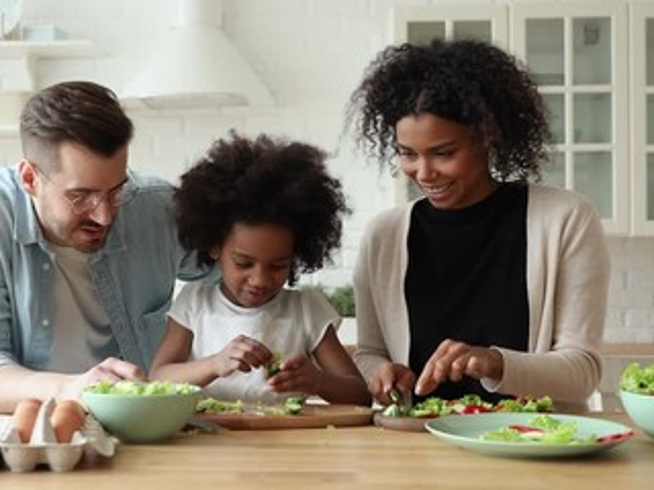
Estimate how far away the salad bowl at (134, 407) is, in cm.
171.0
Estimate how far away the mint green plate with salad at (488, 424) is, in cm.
165.2
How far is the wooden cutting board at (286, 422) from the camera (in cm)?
189.5
